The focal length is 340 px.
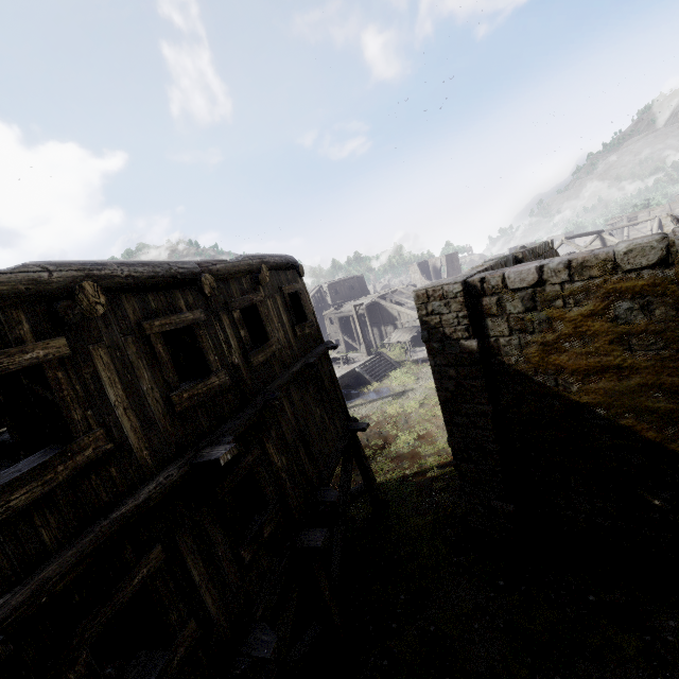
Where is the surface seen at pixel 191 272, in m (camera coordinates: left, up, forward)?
(2.64, 1.20, 6.06)

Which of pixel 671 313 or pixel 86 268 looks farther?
pixel 671 313

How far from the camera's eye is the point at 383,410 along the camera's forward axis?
2178cm

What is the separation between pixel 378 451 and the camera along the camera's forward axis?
17.7 m

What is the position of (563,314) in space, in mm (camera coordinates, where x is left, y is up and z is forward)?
(-4405, 489, 6664)

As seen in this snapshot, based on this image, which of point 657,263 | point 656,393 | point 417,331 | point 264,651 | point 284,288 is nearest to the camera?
point 264,651

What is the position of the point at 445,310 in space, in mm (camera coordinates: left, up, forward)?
(-2492, 689, 8016)

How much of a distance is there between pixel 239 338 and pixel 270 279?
230cm

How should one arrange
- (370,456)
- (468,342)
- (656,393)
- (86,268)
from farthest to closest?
(370,456) > (468,342) > (656,393) > (86,268)

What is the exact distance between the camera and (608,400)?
21.7ft

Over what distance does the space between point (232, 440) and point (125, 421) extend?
1.60 m

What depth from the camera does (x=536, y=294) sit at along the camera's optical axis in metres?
6.90

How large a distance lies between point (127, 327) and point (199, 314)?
1365 mm

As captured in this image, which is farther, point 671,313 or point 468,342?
point 468,342

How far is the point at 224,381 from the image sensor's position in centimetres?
607

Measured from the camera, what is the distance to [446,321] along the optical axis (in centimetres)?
809

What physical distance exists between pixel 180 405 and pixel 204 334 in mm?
1407

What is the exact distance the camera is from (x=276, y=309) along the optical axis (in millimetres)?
8570

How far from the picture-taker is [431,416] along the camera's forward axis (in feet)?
64.4

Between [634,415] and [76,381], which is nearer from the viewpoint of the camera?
[76,381]

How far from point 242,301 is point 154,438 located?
3.41 m

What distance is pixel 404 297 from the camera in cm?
4012

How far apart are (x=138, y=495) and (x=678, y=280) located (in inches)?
326
